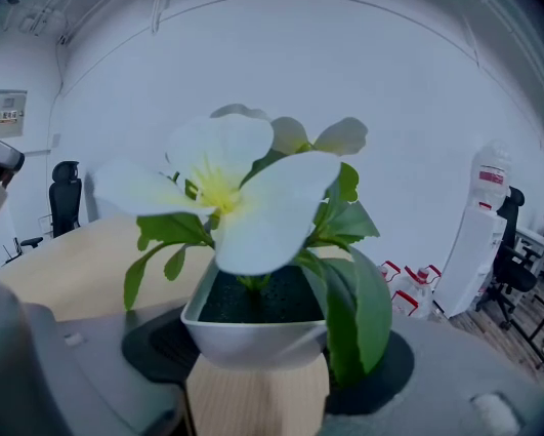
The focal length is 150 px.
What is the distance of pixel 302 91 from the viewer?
64.3cm

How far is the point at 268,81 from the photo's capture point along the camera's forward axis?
2.083 ft

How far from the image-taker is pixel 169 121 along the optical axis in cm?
70.8

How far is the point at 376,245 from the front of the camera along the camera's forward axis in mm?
854

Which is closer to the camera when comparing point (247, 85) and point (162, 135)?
point (247, 85)

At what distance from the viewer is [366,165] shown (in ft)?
2.38

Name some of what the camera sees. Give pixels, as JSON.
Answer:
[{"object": "potted plant", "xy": [257, 320]}]

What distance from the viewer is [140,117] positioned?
2.285 ft

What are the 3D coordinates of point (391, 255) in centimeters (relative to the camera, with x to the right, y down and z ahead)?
(78.5, 23.8, 86.4)

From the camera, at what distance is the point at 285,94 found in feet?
2.14

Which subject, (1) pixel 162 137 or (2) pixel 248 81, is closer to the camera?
(2) pixel 248 81

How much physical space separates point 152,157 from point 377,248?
1499 millimetres

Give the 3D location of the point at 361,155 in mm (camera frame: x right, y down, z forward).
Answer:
(455, -320, 712)

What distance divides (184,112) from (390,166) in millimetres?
1155

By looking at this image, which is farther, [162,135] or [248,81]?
[162,135]

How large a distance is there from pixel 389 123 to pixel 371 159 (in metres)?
0.23

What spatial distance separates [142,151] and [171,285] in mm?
1013

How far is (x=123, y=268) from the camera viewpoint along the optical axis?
0.733 feet
